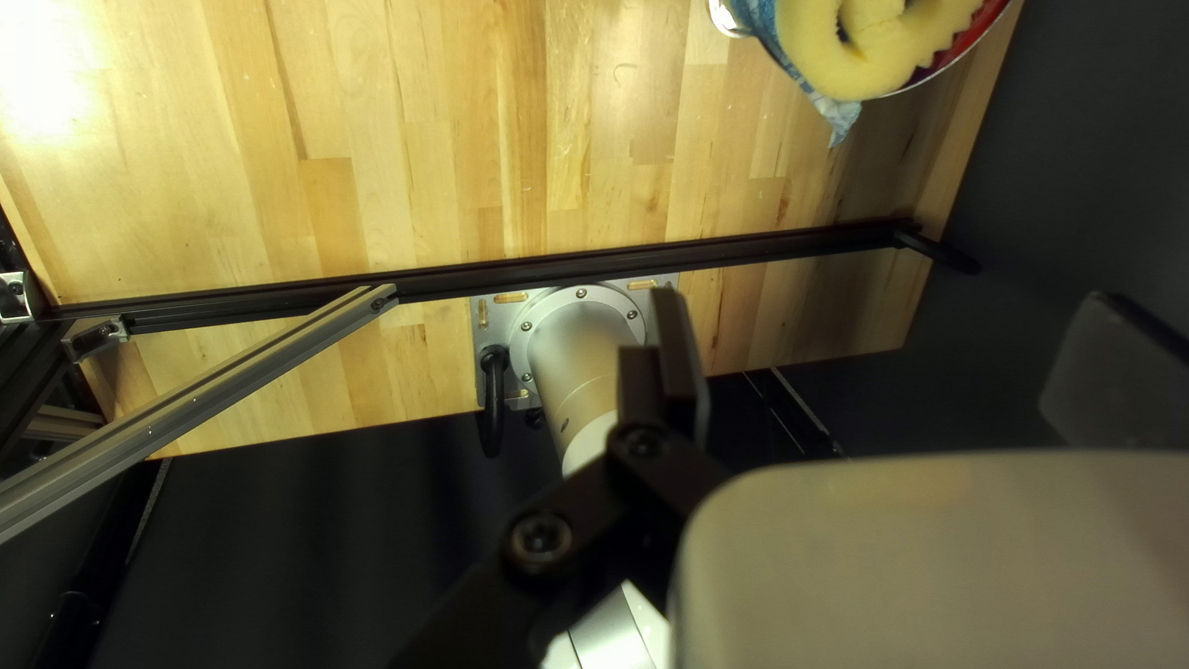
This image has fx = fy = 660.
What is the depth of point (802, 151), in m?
0.560
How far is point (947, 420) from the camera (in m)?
0.687
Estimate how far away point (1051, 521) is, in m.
0.070
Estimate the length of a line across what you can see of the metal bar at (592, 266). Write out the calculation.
Actual size ≈ 64.6 cm
Endpoints: (123, 316), (898, 235)
Size in the image = √((898 − 123)² + (316 − 235)²) = 779 px
